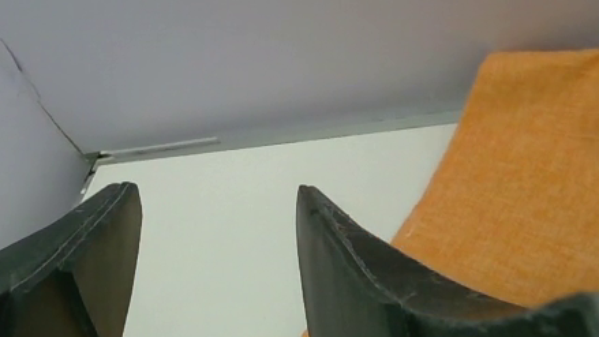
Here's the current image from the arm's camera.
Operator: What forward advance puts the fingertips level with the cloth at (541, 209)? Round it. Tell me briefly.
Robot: 0.13 metres forward.
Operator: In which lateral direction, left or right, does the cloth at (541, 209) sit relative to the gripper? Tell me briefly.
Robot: Right!
